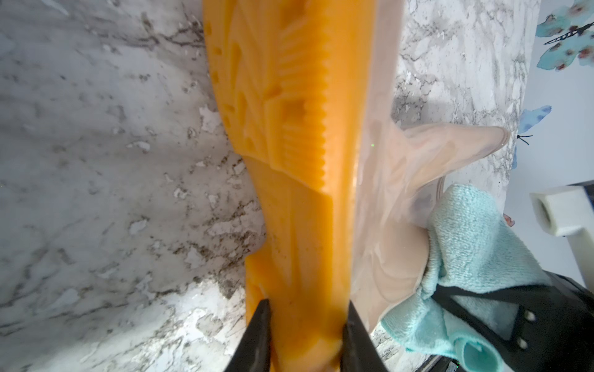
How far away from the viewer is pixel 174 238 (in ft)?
0.33

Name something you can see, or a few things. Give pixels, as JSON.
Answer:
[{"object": "beige boot", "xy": [402, 161]}]

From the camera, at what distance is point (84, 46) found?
75 mm

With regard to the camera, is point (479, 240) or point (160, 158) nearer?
point (160, 158)

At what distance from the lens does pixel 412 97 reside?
8.04 inches

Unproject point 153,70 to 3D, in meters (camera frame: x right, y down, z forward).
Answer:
(-0.061, -0.047, 0.087)

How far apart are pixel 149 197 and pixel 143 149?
0.02 meters

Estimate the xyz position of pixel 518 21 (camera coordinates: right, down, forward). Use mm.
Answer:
(394, -283, 374)

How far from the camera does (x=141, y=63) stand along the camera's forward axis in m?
0.09

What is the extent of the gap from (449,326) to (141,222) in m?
0.24

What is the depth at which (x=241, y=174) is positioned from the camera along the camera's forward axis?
11.5 cm

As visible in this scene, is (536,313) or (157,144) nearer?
(157,144)

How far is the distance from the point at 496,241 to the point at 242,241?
210mm

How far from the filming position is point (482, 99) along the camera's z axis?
1.045 ft

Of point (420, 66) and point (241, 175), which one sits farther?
point (420, 66)

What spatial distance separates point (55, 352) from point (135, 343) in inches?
1.01

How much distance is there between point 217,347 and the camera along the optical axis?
0.12 m

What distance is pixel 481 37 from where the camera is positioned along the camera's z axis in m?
0.28
